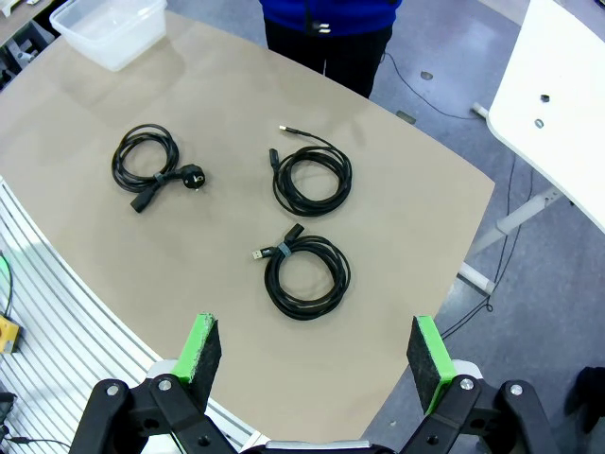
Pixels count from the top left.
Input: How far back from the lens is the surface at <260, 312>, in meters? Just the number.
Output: 0.499
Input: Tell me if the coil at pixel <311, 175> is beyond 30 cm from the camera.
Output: yes
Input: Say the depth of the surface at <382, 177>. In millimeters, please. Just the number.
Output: 587
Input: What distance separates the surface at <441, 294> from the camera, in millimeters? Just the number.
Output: 523
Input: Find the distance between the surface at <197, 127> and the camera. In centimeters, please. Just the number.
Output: 60.2
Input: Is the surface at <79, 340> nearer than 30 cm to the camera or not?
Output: no
